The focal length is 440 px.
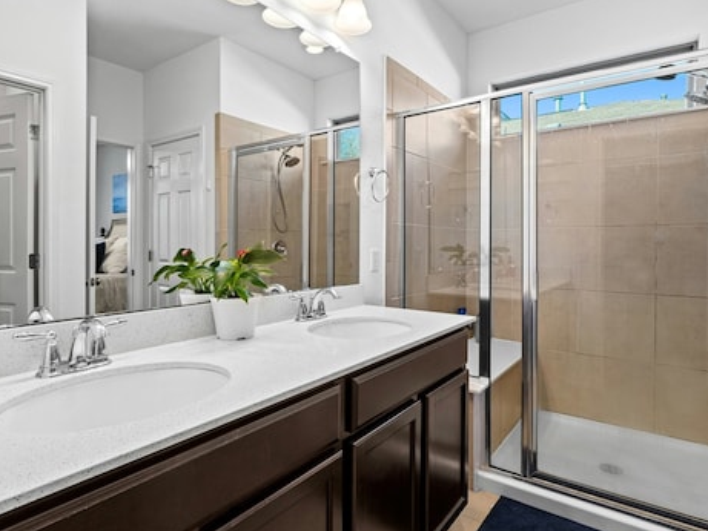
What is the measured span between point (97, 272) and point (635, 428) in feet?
8.01

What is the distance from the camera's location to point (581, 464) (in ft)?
6.83

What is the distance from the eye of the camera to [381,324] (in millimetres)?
1816

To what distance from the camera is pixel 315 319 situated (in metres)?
1.73

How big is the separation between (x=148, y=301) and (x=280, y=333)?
414 mm

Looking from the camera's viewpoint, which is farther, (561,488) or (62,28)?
(561,488)

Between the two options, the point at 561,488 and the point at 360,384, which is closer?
the point at 360,384

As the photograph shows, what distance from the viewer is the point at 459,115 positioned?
2.27 metres

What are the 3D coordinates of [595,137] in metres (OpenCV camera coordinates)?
(1.19, -0.63, 2.16)

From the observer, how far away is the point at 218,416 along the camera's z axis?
0.77 metres

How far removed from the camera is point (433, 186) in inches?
94.3

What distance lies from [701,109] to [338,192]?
157 cm

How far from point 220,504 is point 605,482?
1.86m

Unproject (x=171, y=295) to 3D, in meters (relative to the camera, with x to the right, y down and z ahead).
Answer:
(-0.55, 0.09, 1.33)

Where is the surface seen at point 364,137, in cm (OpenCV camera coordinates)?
(5, -62, 210)

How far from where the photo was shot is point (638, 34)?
8.16 feet

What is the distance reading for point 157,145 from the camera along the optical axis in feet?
4.27

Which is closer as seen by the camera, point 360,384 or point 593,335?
point 360,384

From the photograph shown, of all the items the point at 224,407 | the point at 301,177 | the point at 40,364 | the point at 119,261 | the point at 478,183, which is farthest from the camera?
the point at 478,183

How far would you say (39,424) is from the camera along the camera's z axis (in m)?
0.88

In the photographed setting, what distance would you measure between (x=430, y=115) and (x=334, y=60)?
0.66 metres

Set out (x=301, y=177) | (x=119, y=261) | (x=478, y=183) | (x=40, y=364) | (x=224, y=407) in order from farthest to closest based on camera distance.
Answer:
1. (x=478, y=183)
2. (x=301, y=177)
3. (x=119, y=261)
4. (x=40, y=364)
5. (x=224, y=407)

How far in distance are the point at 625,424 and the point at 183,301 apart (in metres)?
2.18
